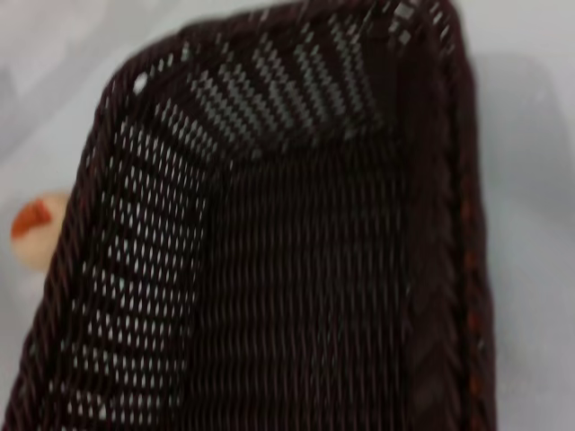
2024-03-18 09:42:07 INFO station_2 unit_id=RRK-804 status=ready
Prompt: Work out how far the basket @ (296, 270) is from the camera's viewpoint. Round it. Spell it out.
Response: thirty-three centimetres

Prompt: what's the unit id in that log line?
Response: RRK-804

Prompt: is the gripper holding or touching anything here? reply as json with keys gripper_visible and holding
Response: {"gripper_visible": false, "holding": null}

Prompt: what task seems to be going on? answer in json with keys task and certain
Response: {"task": "unclear, maybe moving something into or out of the empty container", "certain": false}

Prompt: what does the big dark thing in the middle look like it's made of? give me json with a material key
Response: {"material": "woven wicker or wicker-style plastic"}

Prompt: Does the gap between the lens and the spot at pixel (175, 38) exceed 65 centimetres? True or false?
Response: false

